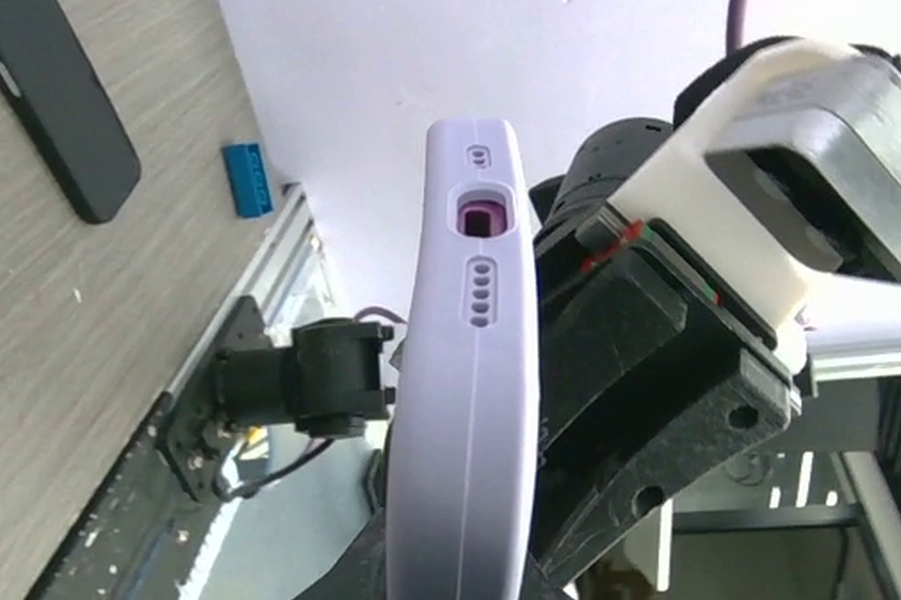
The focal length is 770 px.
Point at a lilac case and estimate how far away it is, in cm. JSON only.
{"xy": [462, 463], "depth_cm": 7.0}
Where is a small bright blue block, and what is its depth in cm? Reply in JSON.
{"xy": [241, 155], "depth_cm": 67.8}
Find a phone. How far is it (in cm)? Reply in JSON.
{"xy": [16, 24], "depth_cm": 42.1}
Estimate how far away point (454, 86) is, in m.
0.756
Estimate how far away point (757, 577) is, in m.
5.074
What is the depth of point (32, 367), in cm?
43.0
